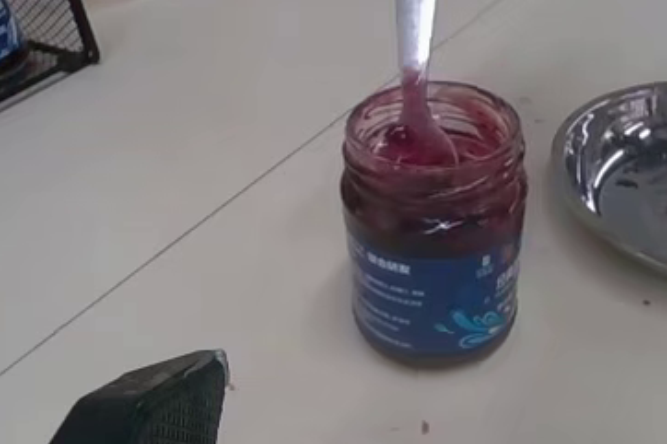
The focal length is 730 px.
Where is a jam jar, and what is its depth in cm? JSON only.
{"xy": [432, 223], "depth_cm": 21.3}
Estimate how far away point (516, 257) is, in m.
0.237
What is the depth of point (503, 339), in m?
0.258
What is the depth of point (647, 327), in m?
0.261
